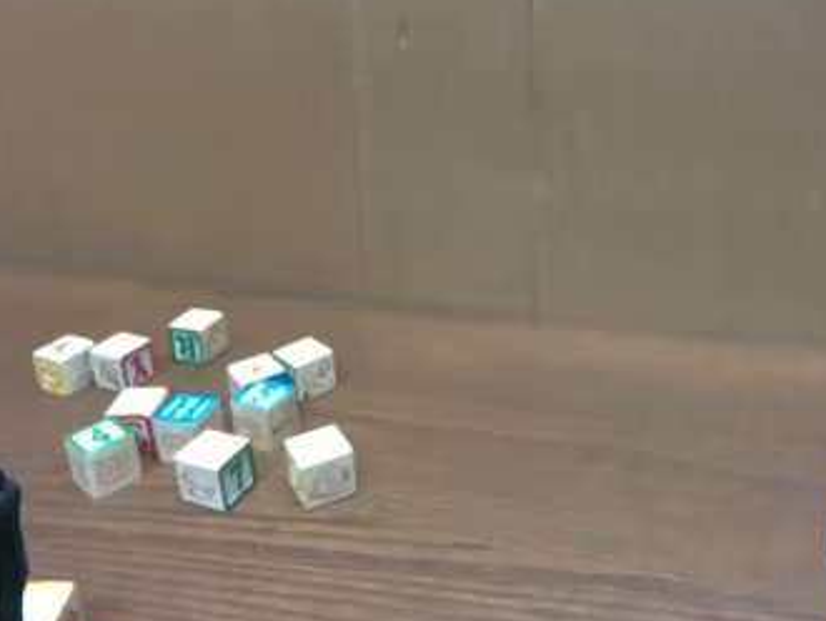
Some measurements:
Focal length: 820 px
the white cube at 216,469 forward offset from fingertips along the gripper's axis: 266 mm
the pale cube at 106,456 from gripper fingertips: 425 mm
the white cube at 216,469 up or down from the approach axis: down
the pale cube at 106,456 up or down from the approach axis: down
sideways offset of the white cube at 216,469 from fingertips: 125 mm left
